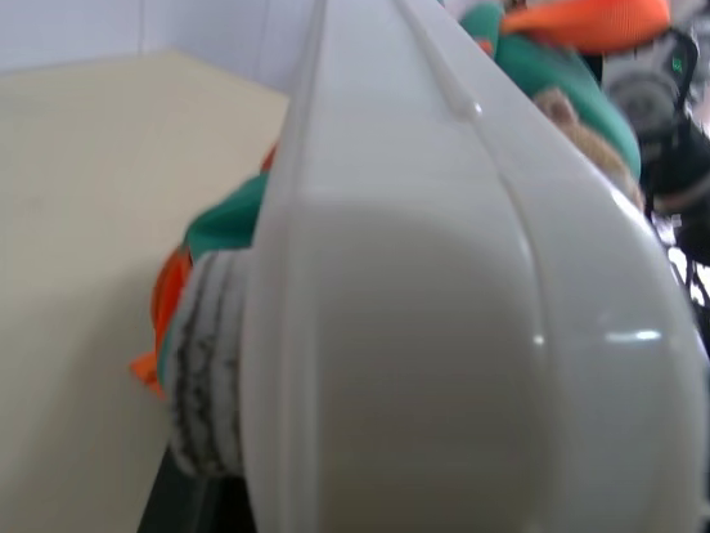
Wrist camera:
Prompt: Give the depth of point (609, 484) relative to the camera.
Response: Approx. 0.063 metres

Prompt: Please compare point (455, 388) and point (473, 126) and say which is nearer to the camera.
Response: Point (455, 388)

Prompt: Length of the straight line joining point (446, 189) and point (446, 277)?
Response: Approx. 0.017 metres

